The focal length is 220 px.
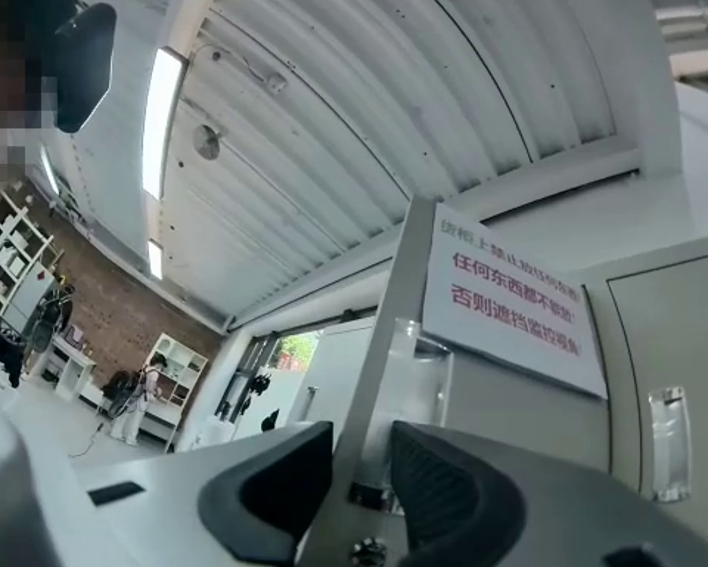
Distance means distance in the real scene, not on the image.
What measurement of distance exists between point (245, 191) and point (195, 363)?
12.541 ft

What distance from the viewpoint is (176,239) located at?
2599mm

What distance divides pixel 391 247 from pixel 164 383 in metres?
4.688

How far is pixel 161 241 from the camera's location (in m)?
2.759

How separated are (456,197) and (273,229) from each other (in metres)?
1.510

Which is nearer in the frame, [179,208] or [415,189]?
[415,189]

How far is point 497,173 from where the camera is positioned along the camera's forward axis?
1.045 m

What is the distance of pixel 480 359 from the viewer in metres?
0.125

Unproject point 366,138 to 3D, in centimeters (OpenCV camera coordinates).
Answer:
(6.5, -80.8, 114.7)

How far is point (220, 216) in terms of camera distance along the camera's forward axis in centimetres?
201.1

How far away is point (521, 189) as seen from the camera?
0.893m

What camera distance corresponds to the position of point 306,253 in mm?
2088

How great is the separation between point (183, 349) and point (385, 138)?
4777mm

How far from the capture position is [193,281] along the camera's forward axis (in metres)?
3.489

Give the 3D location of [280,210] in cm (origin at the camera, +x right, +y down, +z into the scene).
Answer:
(-59.0, -60.1, 176.0)

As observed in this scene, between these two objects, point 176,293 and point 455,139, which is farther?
point 176,293

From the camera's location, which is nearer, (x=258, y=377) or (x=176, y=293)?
(x=258, y=377)

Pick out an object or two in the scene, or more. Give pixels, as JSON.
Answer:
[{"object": "white notice", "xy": [516, 301]}]
